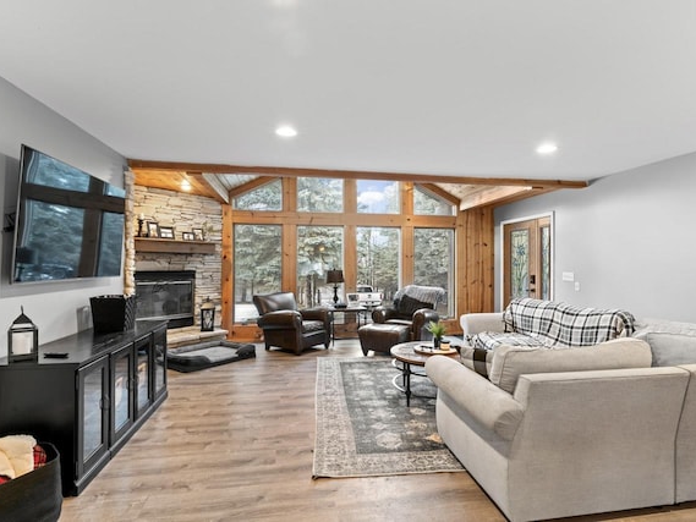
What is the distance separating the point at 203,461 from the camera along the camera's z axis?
2.59 metres

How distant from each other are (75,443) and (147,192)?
425 cm

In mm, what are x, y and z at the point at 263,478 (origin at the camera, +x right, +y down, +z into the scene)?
(-518, 1342, 2381)

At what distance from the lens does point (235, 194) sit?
21.7ft

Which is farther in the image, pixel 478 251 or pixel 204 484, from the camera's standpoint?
pixel 478 251

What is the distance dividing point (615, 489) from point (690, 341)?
95 cm

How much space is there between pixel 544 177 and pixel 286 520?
15.5 feet

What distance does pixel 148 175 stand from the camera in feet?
16.9

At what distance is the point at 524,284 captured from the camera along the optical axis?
6.45m

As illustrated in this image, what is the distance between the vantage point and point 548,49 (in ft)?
6.27

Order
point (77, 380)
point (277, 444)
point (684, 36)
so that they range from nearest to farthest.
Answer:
point (684, 36)
point (77, 380)
point (277, 444)

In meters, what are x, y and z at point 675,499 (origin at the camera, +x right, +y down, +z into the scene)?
(1.77, 1.29, 2.03)

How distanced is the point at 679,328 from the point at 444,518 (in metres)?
2.33

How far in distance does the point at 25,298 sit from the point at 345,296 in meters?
4.82

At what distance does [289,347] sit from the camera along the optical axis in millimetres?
5562

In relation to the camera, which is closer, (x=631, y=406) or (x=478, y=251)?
(x=631, y=406)

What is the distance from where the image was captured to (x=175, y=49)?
6.49ft

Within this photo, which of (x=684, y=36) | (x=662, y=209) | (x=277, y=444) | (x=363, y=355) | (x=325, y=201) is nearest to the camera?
(x=684, y=36)

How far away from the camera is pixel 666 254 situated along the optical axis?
3999 millimetres

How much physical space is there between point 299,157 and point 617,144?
3.04m

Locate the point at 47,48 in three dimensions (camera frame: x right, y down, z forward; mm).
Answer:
(-1532, -1086, 1997)

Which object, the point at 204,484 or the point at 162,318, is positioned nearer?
the point at 204,484

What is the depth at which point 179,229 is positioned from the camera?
6.02 meters
